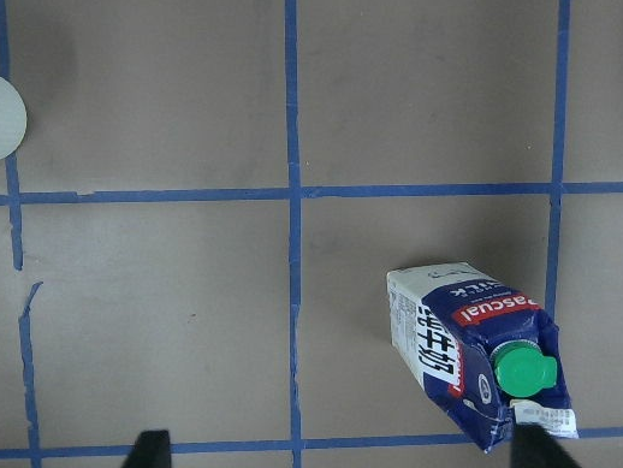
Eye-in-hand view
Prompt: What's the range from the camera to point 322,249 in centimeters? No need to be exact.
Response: 50 cm.

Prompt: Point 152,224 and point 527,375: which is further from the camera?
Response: Point 152,224.

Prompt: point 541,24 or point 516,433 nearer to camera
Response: Point 516,433.

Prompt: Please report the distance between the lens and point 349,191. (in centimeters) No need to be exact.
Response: 50 cm.

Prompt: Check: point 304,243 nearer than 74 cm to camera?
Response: Yep.

